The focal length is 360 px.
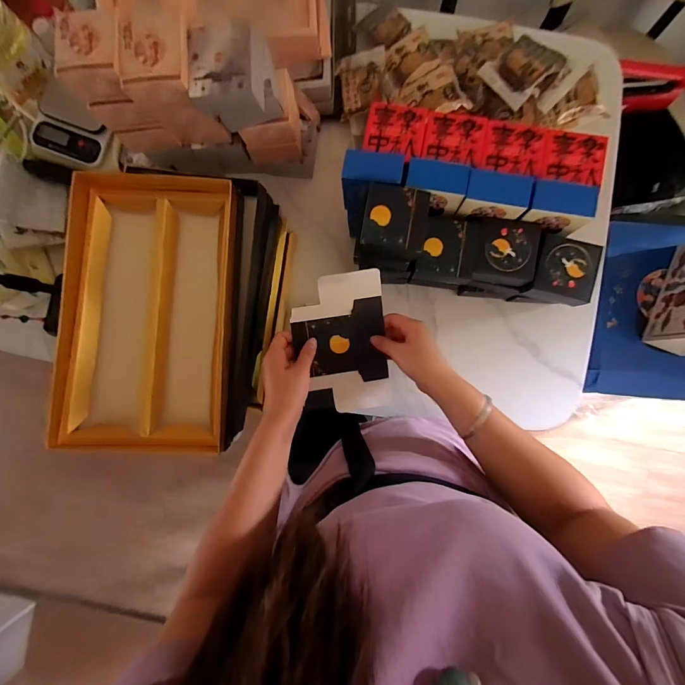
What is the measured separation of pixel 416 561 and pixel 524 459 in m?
0.220

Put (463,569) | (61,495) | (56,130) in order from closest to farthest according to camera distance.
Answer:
(463,569)
(56,130)
(61,495)

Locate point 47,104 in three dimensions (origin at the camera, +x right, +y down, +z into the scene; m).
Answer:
(-0.524, -0.423, 0.637)

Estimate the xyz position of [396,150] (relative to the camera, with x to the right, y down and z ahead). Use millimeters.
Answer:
(80, -282, 527)

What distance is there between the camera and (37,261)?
2.256 feet

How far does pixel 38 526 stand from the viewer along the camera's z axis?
1.558 m

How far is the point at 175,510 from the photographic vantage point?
147.1 cm

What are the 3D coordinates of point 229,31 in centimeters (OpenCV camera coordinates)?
(-14.0, -38.5, 44.4)

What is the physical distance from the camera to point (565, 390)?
65.0cm

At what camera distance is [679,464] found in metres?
1.270

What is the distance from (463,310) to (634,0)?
1126 mm

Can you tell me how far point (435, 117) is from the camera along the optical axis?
0.525 metres

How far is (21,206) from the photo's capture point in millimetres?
650

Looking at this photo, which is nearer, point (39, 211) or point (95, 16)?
point (95, 16)

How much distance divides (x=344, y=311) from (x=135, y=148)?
461 mm

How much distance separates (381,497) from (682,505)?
4.969 ft

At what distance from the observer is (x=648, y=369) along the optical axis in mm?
879

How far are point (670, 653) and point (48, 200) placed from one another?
985mm

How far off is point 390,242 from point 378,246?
0.79 inches

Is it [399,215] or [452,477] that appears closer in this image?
[452,477]

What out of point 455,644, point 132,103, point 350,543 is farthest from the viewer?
point 132,103

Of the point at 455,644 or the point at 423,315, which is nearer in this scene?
the point at 455,644

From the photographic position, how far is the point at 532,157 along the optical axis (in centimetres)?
51.5
